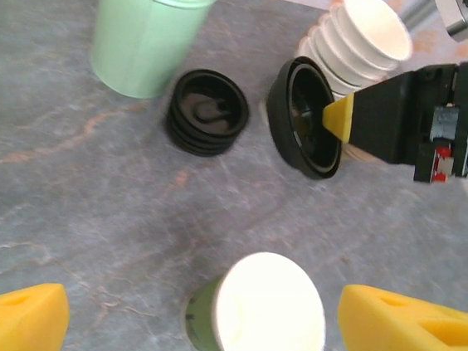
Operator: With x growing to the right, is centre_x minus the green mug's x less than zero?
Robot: no
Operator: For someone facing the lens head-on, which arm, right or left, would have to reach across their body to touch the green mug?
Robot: left
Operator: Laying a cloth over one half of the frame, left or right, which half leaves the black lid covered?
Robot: right
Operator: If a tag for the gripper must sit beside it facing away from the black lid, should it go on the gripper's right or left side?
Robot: left
